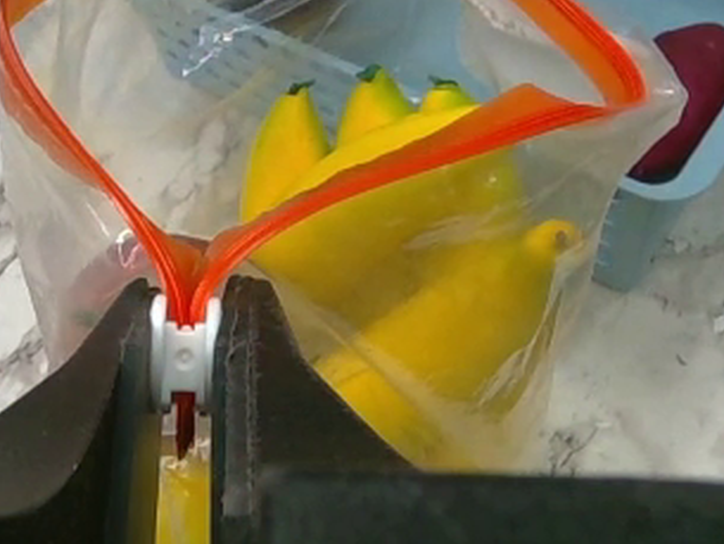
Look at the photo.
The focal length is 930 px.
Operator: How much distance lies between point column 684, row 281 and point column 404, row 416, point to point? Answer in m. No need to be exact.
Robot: 0.26
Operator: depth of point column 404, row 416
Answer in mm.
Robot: 180
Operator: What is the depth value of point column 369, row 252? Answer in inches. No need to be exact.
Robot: 7
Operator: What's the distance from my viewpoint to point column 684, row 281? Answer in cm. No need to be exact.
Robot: 41
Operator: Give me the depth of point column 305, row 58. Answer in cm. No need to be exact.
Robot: 25
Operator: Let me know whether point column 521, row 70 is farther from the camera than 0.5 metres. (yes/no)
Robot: No.
